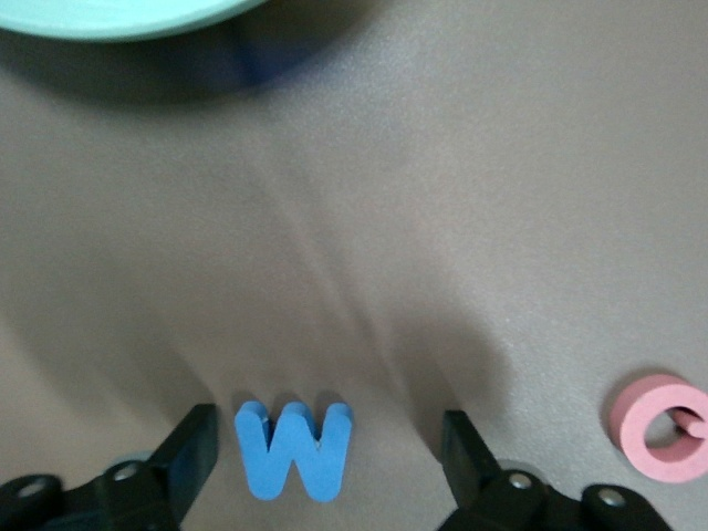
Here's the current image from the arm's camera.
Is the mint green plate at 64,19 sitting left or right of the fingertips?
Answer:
Left
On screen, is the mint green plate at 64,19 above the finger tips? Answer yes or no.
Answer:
Yes
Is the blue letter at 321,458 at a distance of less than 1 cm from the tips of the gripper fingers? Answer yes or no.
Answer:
No
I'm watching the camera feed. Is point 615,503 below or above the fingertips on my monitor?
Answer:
Below
